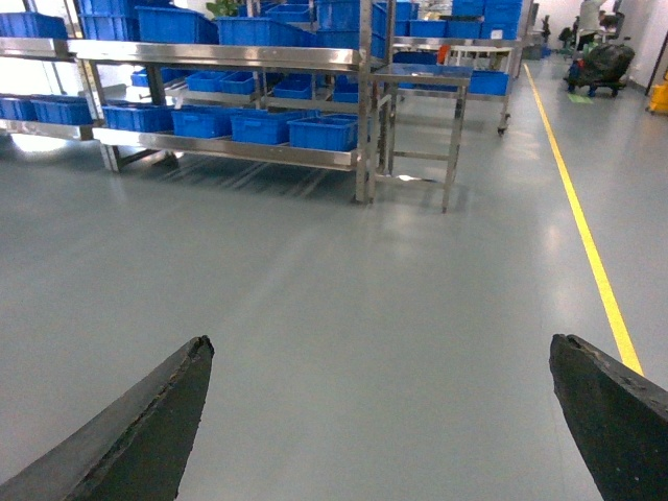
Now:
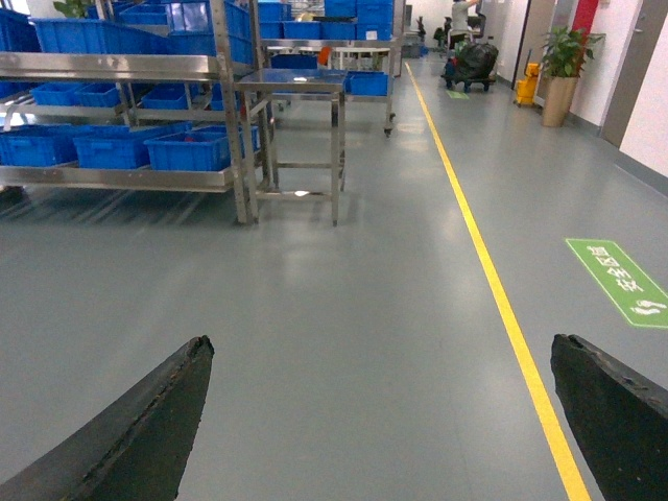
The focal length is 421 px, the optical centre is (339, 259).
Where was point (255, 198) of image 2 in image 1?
[373, 180]
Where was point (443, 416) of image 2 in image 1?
[537, 383]
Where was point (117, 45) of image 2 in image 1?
[277, 39]
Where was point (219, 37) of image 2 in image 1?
[364, 33]
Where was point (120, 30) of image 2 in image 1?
[280, 27]
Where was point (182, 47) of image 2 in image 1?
[326, 42]
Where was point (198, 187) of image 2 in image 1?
[327, 164]
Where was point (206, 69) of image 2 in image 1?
[349, 61]
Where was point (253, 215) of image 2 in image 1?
[369, 195]
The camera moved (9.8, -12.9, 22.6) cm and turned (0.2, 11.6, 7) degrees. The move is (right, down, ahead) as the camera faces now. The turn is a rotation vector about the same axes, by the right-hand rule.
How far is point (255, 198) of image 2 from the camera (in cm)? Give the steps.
Same point in image 1: (373, 180)
Lens distortion: small
With the camera's turn undone = (373, 180) rotated by (-0.2, -11.6, -7) degrees = (278, 183)
Parallax in x = 278 − 255 = 23 px
Pixels from centre = 278 − 339 = -61 px
Depth = (focal length × move right − pixels from centre × move ahead) / parallax = (421 × 9.8 − (-61) × 22.6) / 23 = (4125.8 − (-1378.6)) / 23 = 5504.4 / 23 = 239.3 cm
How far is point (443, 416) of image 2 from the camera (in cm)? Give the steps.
Same point in image 1: (537, 383)
Lens distortion: small
With the camera's turn undone = (537, 383) rotated by (-0.2, -11.6, -7) degrees = (453, 357)
Parallax in y = 357 − 416 = -59 px
Pixels from centre = 357 − 259 = 98 px
Depth = (focal length × move down − pixels from centre × move ahead) / parallax = (421 × (-12.9) − 98 × 22.6) / (-59) = (-5430.9 − 2214.8) / (-59) = -7645.7 / (-59) = 129.6 cm
